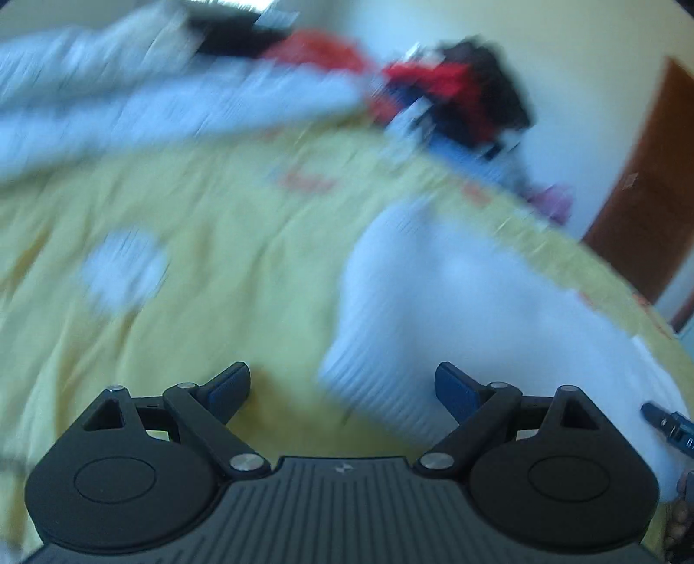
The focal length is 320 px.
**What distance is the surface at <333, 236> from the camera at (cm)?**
27.1 cm.

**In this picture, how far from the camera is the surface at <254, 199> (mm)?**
280 mm.

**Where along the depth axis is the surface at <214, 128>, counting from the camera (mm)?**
340 mm.

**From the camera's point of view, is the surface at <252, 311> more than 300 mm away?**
No.

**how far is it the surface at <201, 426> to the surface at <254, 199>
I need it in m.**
0.243 m.

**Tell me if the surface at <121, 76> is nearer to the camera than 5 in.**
No.

